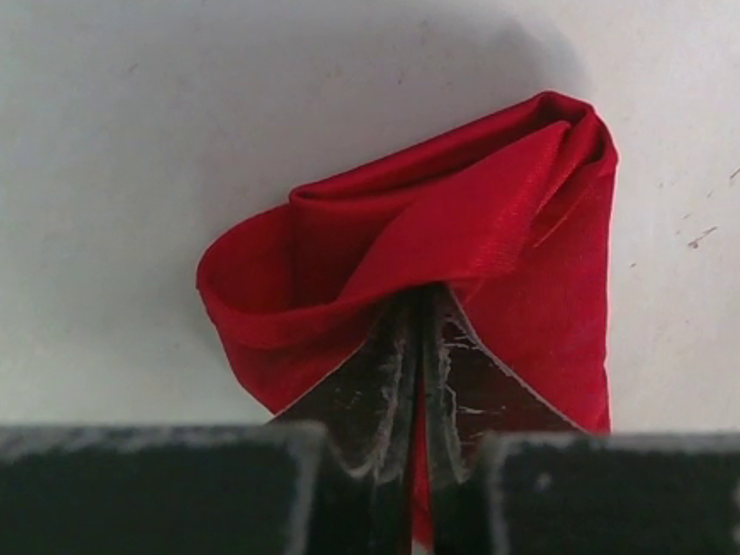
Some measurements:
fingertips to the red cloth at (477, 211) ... 0.02m
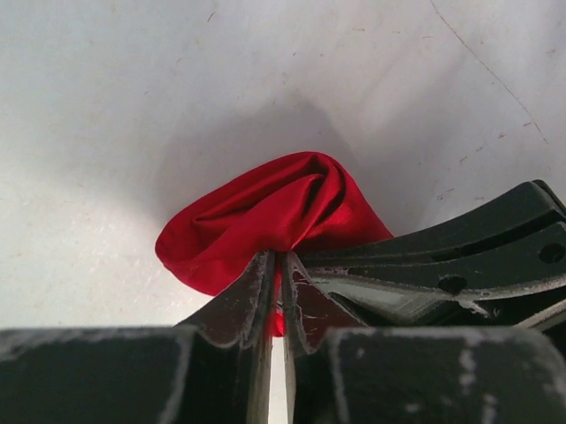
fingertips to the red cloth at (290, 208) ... 0.02m
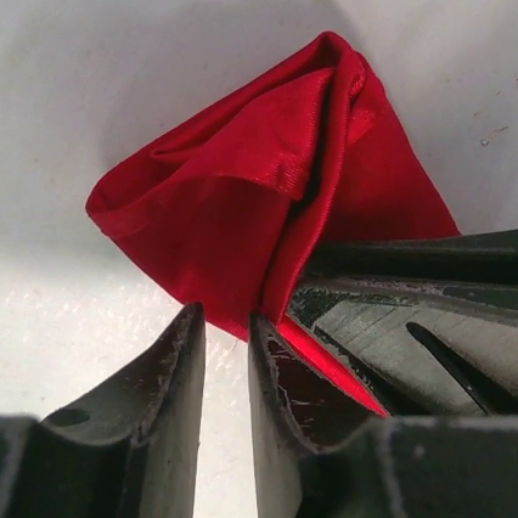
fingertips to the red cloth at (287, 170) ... 0.05m
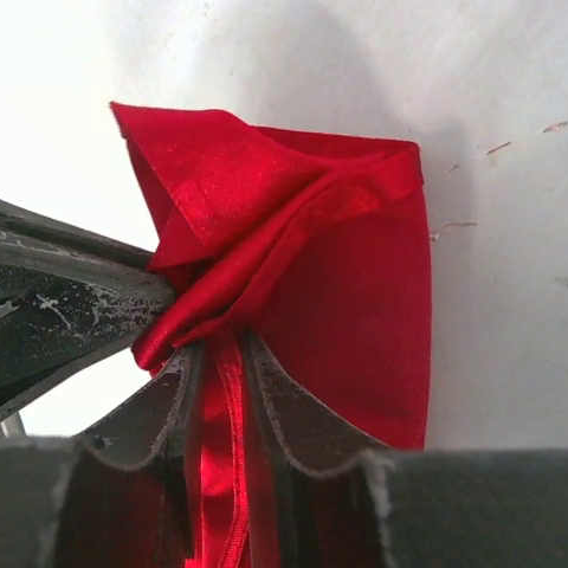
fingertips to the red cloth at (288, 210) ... 0.05m
